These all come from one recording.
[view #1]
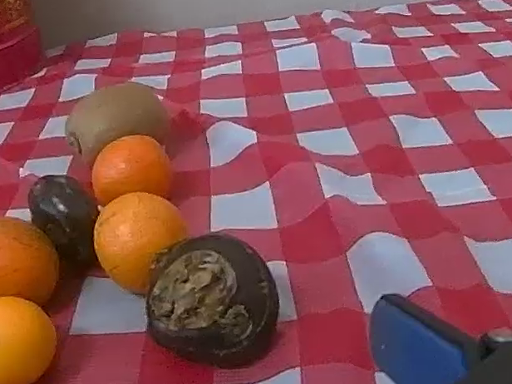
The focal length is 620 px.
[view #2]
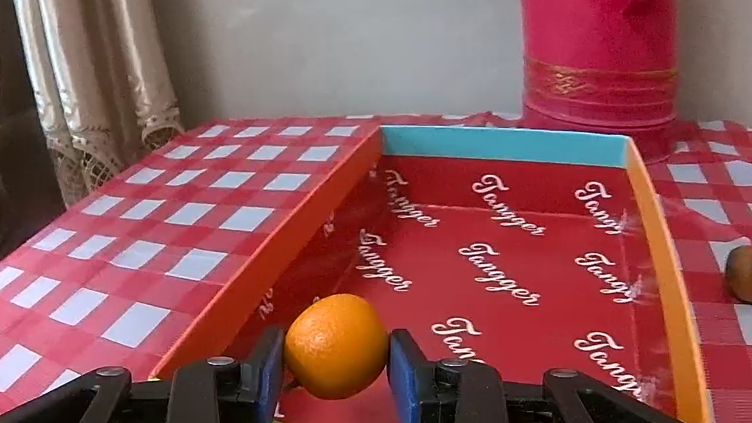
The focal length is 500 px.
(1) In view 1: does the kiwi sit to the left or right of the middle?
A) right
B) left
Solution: B
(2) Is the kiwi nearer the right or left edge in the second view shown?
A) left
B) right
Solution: B
